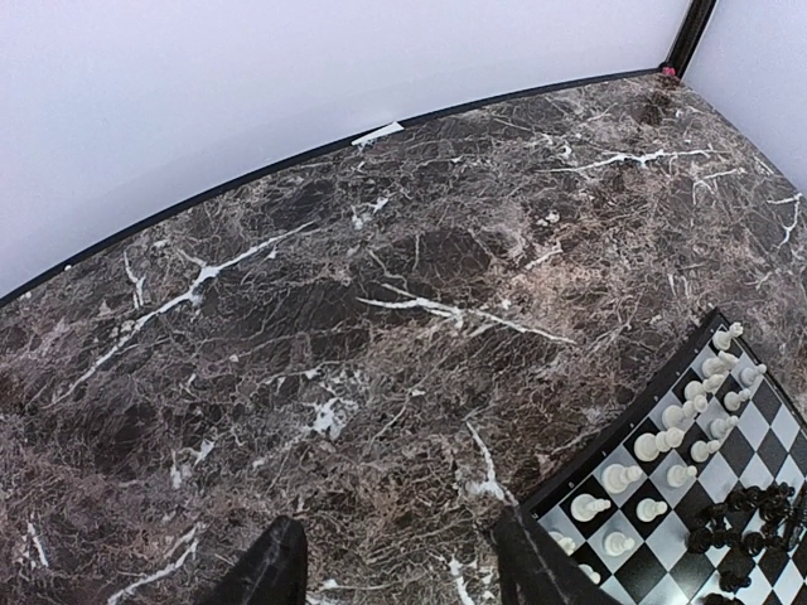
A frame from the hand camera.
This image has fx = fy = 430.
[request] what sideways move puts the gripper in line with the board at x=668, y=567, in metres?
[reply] Roughly 0.183 metres right for the board at x=668, y=567.
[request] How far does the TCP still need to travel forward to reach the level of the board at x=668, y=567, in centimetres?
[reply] Estimated 6.0 centimetres.
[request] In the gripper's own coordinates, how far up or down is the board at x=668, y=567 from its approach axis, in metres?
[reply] Move the gripper 0.160 metres down.
